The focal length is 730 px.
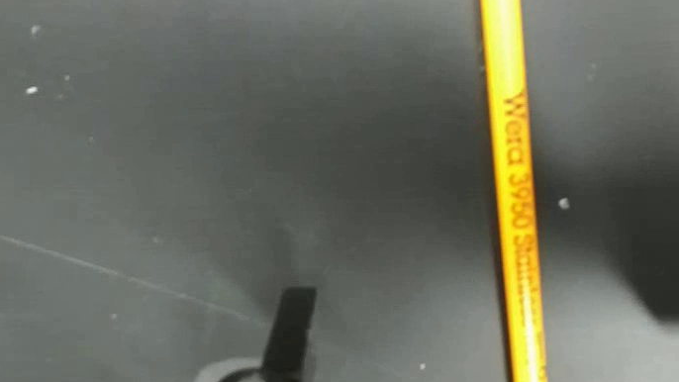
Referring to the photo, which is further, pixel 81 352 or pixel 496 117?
pixel 81 352

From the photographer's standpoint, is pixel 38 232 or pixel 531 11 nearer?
pixel 531 11

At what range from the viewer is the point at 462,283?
0.559 feet

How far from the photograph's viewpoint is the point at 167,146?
16.8 centimetres

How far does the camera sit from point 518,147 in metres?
0.158

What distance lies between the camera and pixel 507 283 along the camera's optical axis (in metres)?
0.166

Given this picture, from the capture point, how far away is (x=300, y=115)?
0.537 ft

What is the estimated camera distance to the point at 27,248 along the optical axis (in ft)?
0.578

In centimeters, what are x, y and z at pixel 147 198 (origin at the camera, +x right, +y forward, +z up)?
(-4.4, 17.1, -0.2)

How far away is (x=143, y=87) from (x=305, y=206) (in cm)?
4.4

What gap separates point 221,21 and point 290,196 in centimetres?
4.1

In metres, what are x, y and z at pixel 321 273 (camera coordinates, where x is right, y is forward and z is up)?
(-0.004, 0.172, -0.020)

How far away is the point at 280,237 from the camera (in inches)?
6.72

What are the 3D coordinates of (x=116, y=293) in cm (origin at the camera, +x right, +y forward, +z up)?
(-5.4, 17.7, -2.5)

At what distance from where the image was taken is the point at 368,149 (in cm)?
16.4

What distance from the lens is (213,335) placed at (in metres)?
0.178

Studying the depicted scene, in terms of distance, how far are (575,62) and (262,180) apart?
0.074 meters

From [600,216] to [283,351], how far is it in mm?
82

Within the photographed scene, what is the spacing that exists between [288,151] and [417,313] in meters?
0.049

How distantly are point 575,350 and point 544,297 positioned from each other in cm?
1.6

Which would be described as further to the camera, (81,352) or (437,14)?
(81,352)
